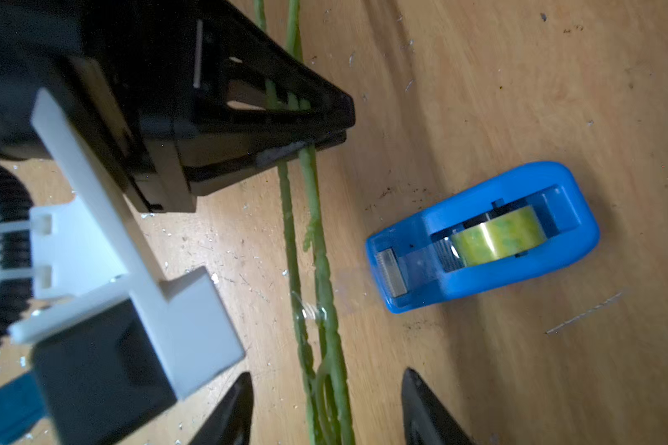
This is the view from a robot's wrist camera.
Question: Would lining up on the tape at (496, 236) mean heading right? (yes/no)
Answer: yes

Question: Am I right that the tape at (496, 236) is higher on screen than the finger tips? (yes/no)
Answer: yes

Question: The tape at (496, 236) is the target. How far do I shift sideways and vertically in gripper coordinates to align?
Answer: 0.086 metres to the right; 0.022 metres up

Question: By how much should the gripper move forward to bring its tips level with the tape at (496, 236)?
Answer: 0.061 metres

